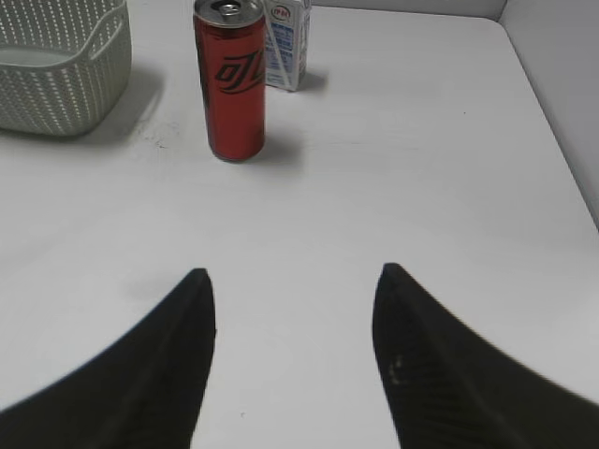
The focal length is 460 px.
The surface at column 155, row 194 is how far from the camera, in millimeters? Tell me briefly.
Estimated at 410 millimeters.
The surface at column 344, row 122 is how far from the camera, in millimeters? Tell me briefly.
Estimated at 489 millimeters.
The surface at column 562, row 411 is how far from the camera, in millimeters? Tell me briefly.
Estimated at 61 millimeters.
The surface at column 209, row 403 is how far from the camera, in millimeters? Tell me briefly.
Estimated at 301 millimeters.
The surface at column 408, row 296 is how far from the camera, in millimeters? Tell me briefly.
Estimated at 98 millimeters.
